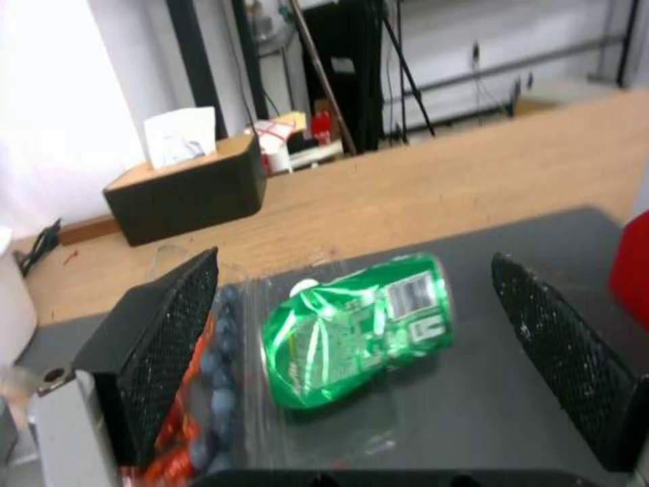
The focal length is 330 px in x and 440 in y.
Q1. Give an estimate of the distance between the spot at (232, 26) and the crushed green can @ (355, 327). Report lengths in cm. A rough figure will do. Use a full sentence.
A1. The estimated distance from the crushed green can @ (355, 327) to the spot at (232, 26) is 104 cm.

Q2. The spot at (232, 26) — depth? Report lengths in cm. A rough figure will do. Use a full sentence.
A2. In this image, the depth of the spot at (232, 26) is roughly 105 cm.

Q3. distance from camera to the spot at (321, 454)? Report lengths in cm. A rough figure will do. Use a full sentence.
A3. The distance between the lens and the spot at (321, 454) is 24 cm.

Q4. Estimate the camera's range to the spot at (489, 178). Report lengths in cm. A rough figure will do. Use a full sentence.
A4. In camera coordinates, the spot at (489, 178) has a depth of 45 cm.

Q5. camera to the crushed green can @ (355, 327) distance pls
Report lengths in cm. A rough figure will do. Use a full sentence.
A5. From the viewpoint of this photo, the crushed green can @ (355, 327) is 24 cm away.

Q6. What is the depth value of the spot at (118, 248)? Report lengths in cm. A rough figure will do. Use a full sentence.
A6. From where the picture was taken, the spot at (118, 248) is about 55 cm away.

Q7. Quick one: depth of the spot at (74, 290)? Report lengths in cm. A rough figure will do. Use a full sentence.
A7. Relative to the camera, the spot at (74, 290) sits at a depth of 49 cm.

